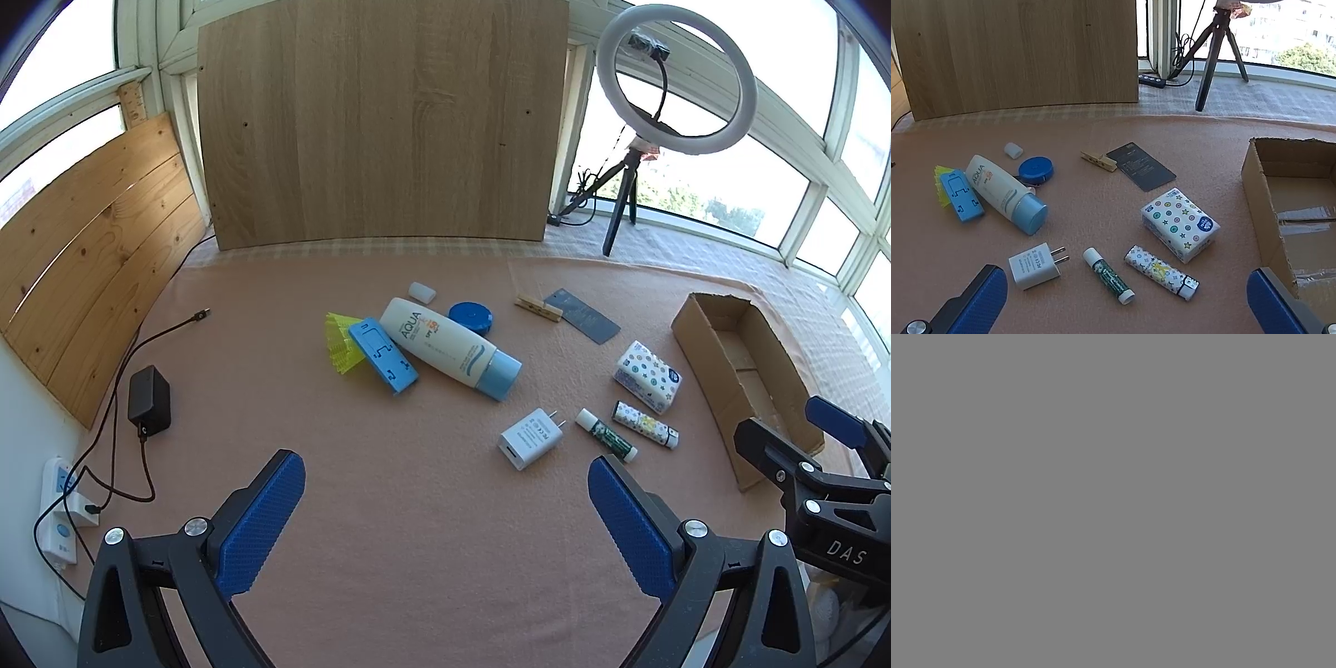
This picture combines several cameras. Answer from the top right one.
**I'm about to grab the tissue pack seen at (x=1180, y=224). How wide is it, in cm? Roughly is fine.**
Maybe 8 cm.

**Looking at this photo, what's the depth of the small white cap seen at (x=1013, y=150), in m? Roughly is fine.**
Depth: 0.43 m.

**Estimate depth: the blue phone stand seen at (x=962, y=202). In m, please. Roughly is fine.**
0.34 m, roughly.

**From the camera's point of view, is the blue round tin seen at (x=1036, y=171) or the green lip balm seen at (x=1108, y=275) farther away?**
The blue round tin is more distant.

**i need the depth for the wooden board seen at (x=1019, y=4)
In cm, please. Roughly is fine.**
Estimated at 41 cm.

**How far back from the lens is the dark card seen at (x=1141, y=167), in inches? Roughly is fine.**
About 16 in from the camera.

